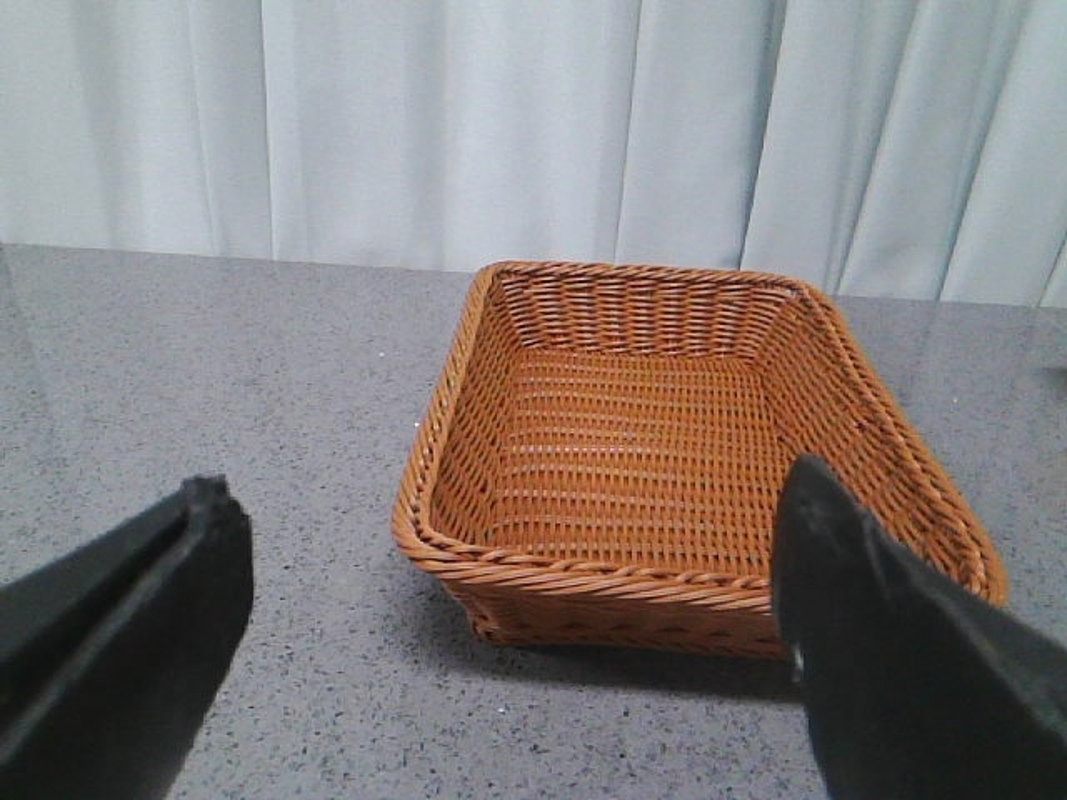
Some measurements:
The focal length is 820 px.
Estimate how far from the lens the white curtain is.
69.9 centimetres
